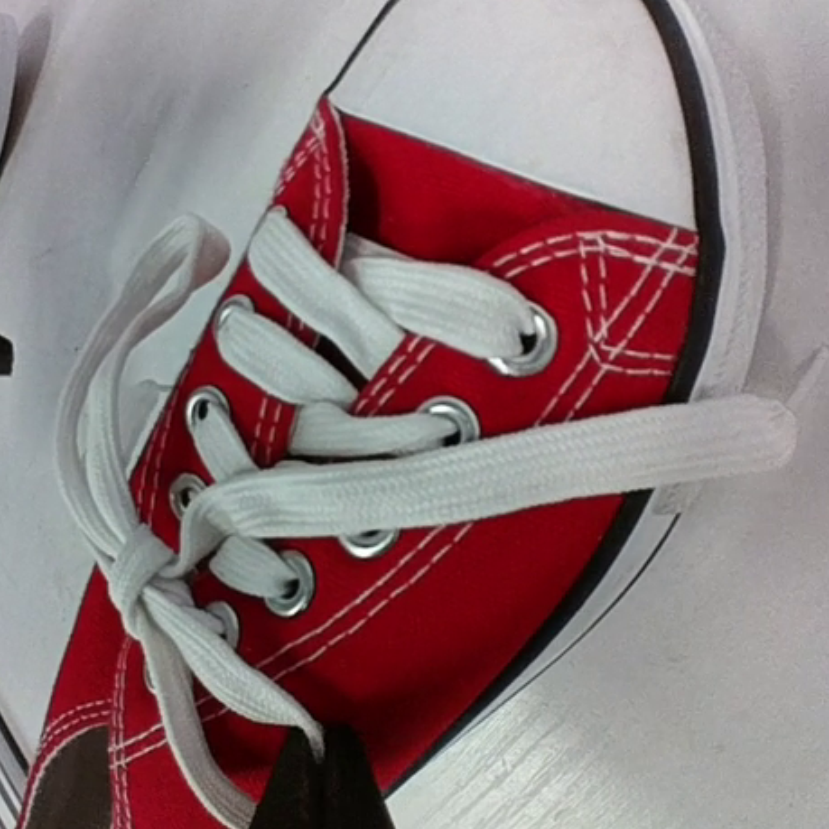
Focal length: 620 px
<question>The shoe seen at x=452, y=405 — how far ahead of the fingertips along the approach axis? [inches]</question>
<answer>0.5 inches more.</answer>
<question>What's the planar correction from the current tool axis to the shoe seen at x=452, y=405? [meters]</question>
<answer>It's 0.014 meters right and 0.055 meters up.</answer>
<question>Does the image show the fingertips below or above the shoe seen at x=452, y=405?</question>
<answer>The fingertips appear below the shoe seen at x=452, y=405 in the image.</answer>
